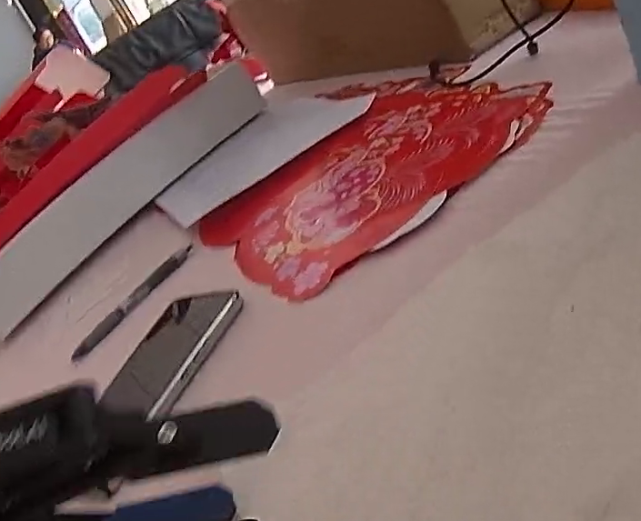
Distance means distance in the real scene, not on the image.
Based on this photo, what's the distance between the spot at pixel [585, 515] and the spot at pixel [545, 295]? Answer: Looks like 12.2 centimetres.
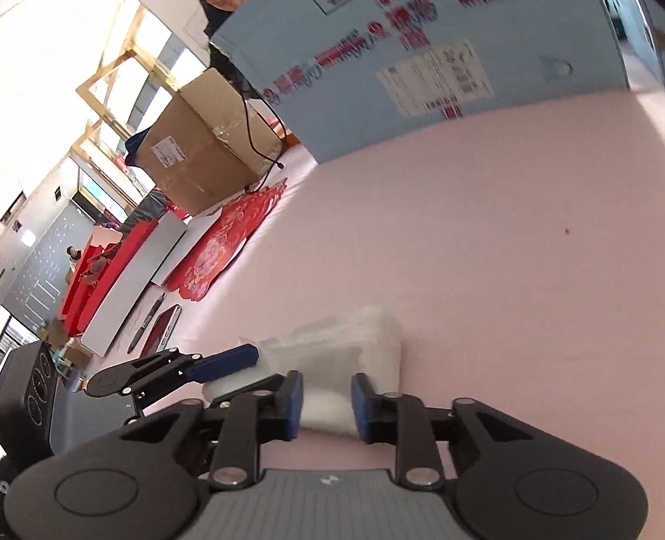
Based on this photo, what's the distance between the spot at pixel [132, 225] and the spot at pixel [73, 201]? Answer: Looks like 494.2 centimetres.
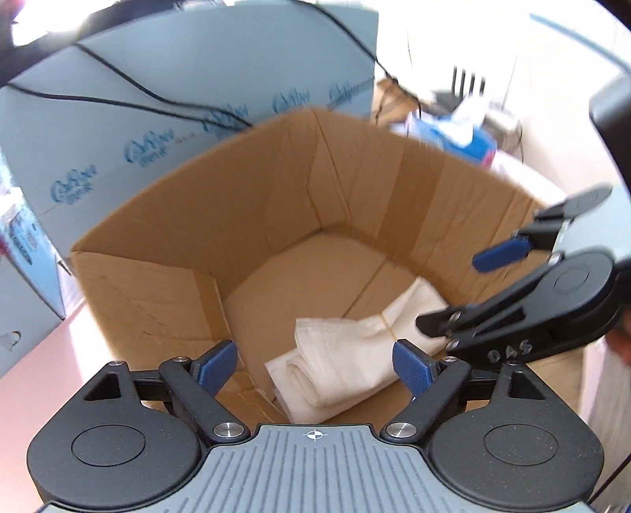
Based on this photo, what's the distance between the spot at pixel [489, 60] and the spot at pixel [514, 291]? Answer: Looks like 136.1 centimetres.
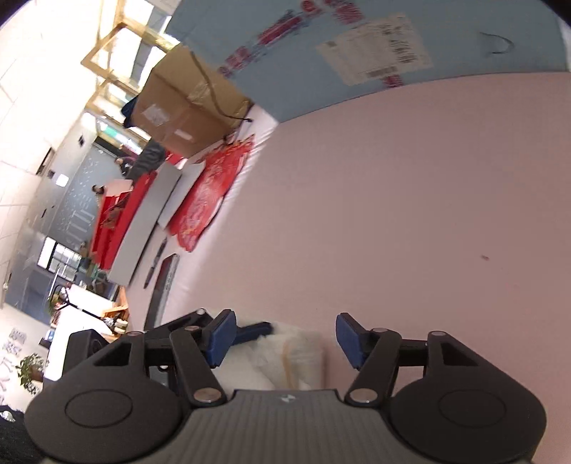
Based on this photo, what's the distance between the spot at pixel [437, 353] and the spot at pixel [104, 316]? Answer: Looks like 391.0 centimetres.
